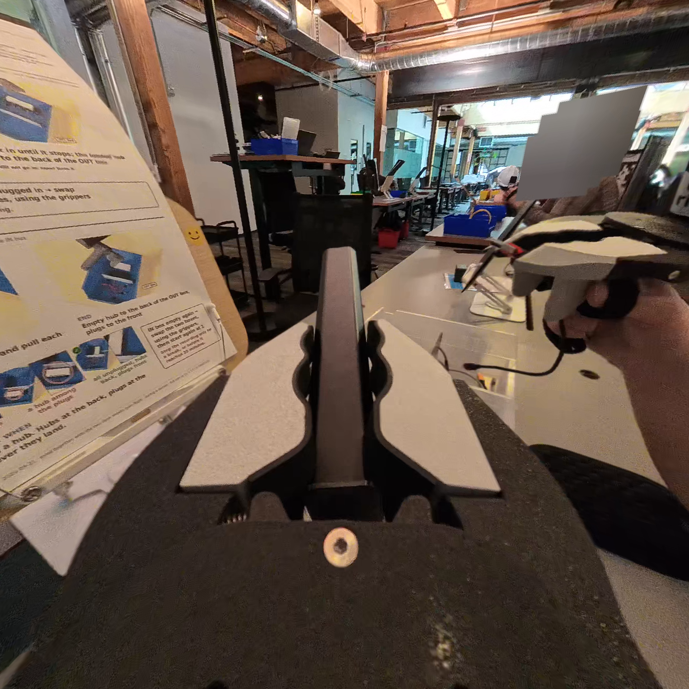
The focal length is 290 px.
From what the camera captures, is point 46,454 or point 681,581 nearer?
point 46,454

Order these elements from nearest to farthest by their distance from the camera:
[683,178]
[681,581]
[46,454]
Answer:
[683,178] < [46,454] < [681,581]

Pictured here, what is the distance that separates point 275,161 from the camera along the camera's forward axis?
86.17 inches

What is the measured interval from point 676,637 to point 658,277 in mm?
338

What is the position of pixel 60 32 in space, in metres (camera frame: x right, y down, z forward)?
(-2.544, -2.791, 2.589)

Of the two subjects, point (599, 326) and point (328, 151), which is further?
point (328, 151)

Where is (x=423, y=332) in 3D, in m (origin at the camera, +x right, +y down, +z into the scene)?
(0.175, -0.026, 0.636)

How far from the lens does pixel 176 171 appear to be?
97.29 inches

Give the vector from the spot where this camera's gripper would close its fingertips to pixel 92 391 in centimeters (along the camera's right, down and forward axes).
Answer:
(-23.9, 5.3, 13.1)

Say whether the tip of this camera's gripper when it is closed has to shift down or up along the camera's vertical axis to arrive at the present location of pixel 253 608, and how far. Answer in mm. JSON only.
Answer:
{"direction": "down", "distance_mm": 47}

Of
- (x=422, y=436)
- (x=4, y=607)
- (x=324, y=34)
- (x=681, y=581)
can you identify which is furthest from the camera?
(x=324, y=34)

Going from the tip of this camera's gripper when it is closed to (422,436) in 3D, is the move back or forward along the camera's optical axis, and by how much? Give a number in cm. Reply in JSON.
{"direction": "back", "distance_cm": 7.0}

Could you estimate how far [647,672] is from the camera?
4.1cm

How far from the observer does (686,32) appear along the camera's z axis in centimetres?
376.3

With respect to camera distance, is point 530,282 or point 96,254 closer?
point 530,282

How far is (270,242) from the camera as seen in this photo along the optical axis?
2.937 m

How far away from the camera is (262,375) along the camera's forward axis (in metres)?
0.093

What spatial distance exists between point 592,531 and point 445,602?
0.429m

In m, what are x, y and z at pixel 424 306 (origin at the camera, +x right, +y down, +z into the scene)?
(0.279, -0.132, 1.009)

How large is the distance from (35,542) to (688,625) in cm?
66.8

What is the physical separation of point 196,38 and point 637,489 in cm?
634.8

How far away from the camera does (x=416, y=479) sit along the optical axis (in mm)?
65

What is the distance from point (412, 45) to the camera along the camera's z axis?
4.702m

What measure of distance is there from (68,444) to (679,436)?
54.0 cm

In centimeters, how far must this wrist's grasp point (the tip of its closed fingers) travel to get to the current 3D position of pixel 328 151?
309.5

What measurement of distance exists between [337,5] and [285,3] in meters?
0.824

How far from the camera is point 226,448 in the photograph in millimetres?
70
